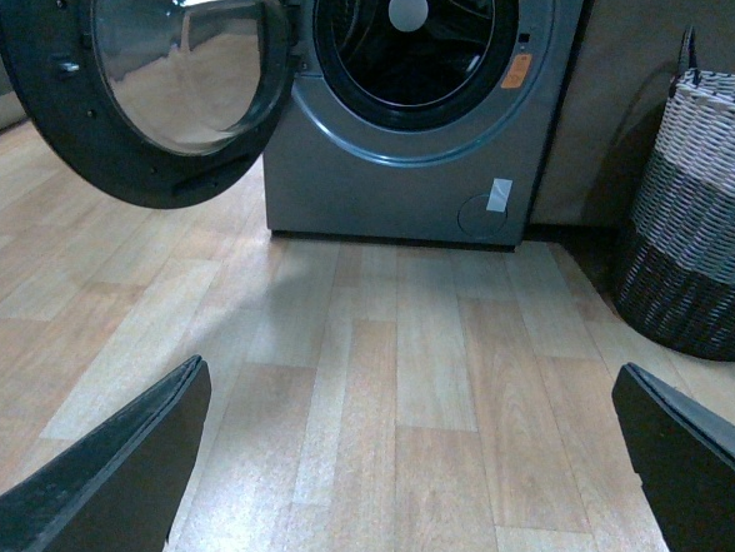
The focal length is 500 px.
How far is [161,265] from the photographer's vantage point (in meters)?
1.071

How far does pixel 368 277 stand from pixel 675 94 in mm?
664

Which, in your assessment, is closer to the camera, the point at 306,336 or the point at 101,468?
the point at 101,468

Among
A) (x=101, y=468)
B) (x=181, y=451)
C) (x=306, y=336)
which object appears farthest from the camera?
(x=306, y=336)

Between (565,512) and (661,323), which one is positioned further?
(661,323)

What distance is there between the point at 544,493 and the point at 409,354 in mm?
319

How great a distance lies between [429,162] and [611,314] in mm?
500

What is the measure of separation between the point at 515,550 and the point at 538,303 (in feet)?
1.857

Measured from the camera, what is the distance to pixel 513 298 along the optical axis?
3.513 feet

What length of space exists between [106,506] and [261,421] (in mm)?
713

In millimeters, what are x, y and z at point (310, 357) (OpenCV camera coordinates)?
(-100, 143, 873)

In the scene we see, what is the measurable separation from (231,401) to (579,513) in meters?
0.521

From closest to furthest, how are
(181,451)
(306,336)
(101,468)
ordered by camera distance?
1. (101,468)
2. (181,451)
3. (306,336)

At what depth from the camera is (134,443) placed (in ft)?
0.245

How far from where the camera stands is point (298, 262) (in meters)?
1.127

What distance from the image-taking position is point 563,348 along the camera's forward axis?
943 mm

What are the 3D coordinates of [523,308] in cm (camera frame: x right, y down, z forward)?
(32.4, 6.8, 104.2)

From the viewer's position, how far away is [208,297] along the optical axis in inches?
39.17

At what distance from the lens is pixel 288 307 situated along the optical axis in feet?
3.238

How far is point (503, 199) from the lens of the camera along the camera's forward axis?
44.06 inches

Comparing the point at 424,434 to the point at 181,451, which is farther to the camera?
the point at 424,434

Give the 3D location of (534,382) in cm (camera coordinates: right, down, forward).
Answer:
(28.9, 18.4, 86.3)

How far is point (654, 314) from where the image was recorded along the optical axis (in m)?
0.953
